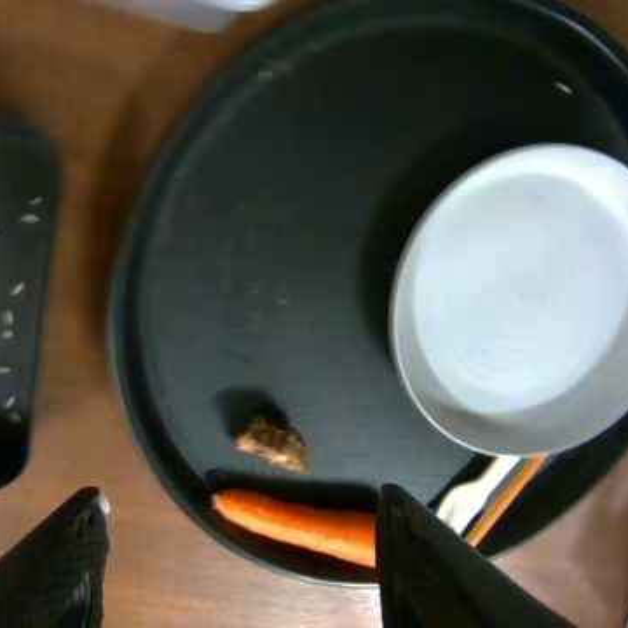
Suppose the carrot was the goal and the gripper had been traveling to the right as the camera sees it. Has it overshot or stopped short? Stopped short.
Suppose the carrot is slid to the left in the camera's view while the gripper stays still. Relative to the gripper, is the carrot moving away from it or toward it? Toward it.
